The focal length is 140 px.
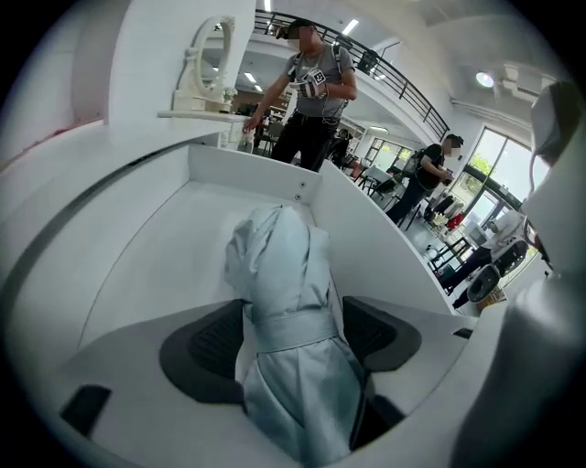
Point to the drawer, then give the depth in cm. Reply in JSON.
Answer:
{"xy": [247, 170], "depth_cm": 26.6}

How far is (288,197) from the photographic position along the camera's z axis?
315 millimetres

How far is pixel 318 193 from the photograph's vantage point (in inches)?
11.84

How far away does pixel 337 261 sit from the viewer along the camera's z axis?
200 mm

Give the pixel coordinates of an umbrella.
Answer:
(287, 301)

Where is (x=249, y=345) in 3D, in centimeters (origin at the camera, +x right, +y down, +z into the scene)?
(-4.3, 10.7, 10.7)

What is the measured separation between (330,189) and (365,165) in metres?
2.996

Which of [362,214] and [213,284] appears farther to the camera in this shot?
[362,214]

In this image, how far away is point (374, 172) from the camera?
2.330 meters

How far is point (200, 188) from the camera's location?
0.244 meters

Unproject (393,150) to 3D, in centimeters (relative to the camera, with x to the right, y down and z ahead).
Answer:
(384.2, -326.5, 423.6)

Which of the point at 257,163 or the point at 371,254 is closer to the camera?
the point at 371,254

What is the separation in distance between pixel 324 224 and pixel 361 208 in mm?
94

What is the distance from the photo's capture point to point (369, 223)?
5.94 inches

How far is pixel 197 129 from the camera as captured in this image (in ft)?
0.403

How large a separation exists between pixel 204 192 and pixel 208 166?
0.059m

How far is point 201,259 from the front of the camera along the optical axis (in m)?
0.149

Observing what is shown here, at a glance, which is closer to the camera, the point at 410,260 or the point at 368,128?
the point at 410,260

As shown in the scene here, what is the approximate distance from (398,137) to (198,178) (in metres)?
6.709
